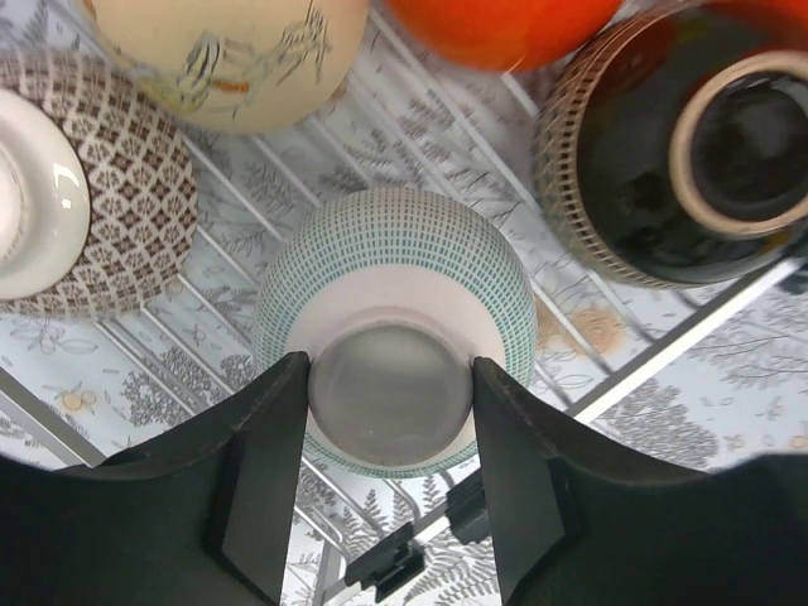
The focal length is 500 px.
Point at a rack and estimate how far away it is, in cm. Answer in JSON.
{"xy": [20, 404], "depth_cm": 19.0}
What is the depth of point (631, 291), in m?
0.268
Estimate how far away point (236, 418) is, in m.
0.095
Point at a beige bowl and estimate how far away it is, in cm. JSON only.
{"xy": [240, 66], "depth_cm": 16.5}
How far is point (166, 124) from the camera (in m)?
0.205
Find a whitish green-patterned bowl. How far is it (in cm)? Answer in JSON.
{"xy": [397, 287], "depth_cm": 14.4}
